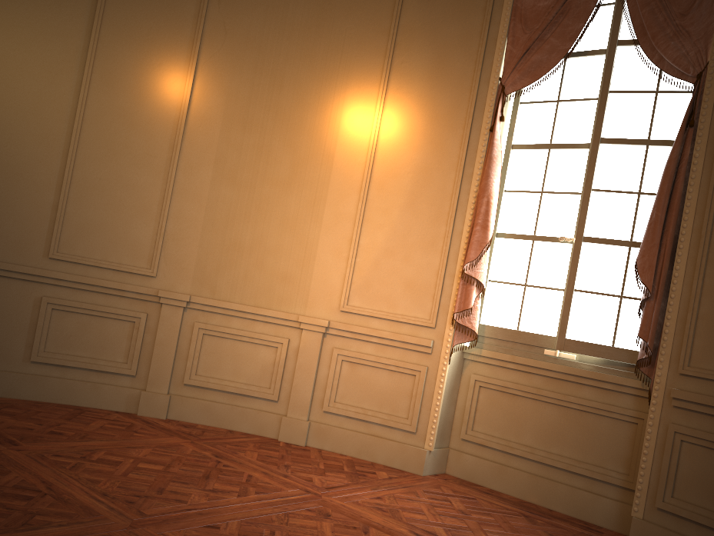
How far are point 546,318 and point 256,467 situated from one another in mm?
2038

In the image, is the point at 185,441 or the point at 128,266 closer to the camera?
the point at 185,441

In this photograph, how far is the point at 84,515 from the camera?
2.70m

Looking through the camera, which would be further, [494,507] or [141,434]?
[141,434]

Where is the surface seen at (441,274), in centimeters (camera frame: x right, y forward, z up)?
(57, 455, -5)

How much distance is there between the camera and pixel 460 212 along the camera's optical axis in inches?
180

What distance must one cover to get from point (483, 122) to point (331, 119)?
1.09m

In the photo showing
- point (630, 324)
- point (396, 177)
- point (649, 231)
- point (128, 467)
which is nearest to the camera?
point (128, 467)

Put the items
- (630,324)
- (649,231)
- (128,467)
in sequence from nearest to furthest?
1. (128,467)
2. (649,231)
3. (630,324)

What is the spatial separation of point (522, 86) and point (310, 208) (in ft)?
5.43

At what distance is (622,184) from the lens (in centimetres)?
412

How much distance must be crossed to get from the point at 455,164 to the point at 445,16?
1064 millimetres

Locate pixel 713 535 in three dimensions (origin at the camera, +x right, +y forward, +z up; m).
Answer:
(1.74, 3.23, -1.31)

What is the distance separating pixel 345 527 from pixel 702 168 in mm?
2637

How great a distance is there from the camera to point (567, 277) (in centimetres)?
430

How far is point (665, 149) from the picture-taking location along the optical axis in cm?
403

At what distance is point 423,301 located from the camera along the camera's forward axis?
460 centimetres

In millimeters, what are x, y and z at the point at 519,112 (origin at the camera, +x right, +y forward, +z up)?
(1130, 4742, 1074)

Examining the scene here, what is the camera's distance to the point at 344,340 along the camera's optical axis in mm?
4761

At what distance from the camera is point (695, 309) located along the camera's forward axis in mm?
3512

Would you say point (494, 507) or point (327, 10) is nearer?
point (494, 507)

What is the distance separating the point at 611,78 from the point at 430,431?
252cm

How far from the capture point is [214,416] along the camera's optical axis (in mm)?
4815
